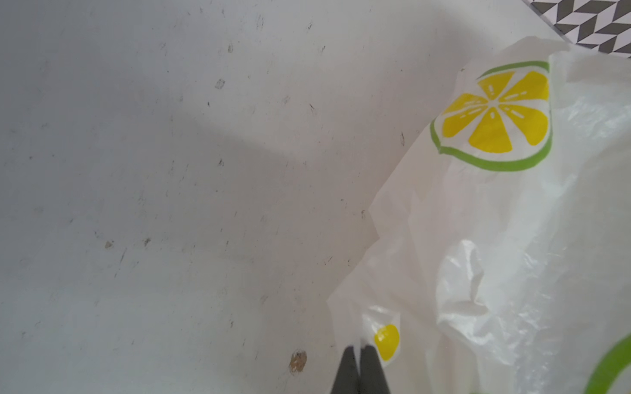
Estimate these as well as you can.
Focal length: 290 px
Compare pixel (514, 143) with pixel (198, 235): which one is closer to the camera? pixel (514, 143)
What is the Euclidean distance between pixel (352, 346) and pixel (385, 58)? 0.213 meters
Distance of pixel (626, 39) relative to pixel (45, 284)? 0.611 meters
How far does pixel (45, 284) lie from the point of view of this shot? 0.140 meters
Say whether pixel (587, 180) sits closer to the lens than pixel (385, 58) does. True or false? true
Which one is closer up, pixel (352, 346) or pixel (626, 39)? pixel (352, 346)
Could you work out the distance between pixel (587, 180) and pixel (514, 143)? 0.049 meters
